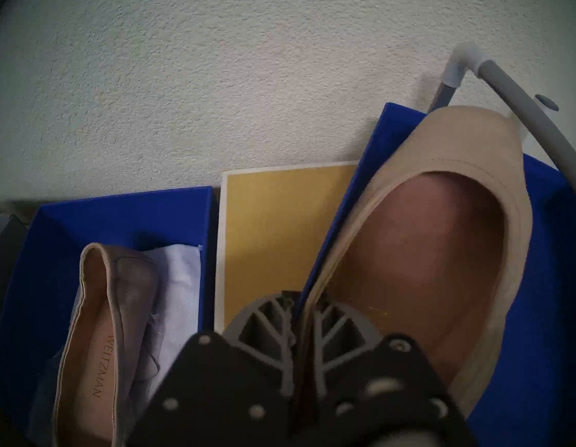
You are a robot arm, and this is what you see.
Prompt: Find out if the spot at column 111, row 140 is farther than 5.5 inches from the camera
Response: Yes.

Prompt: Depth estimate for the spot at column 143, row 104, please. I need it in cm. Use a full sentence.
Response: The camera is separated from the spot at column 143, row 104 by 20.2 centimeters.

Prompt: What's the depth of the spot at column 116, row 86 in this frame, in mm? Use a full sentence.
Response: The z-distance from the camera to the spot at column 116, row 86 is 184 millimeters.

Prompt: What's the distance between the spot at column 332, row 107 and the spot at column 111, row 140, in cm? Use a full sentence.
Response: A straight line from the spot at column 332, row 107 to the spot at column 111, row 140 would be 21.3 centimeters long.

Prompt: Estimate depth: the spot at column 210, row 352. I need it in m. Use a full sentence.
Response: In this image, the depth of the spot at column 210, row 352 is roughly 0.073 meters.

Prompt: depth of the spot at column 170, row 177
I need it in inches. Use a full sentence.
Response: Looking through the camera, the spot at column 170, row 177 is about 11.0 inches away.

